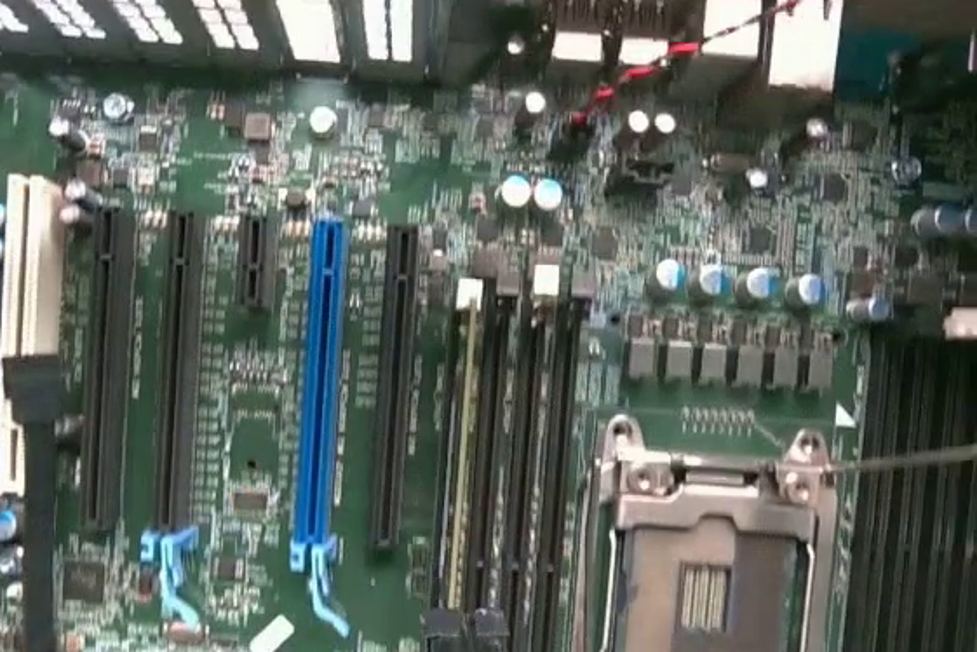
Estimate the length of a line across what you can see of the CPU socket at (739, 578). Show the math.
Physical span ~ 6.9 cm
Edge pixels: (605, 568), (827, 585)
Apparent span = sqrt((827 - 605)**2 + (585 - 568)**2) = 223 px
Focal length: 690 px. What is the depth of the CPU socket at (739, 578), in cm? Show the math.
Distance from the camera = focal length * physical span / apparent span = 690 * 6.9 / 223 = 21.3 cm
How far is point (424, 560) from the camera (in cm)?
20.3
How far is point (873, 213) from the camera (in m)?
0.202
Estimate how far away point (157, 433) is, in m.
0.195
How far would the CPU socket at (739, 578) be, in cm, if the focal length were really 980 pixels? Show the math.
Distance from the camera = focal length * physical span / apparent span = 980 * 6.9 / 223 = 30.3 cm
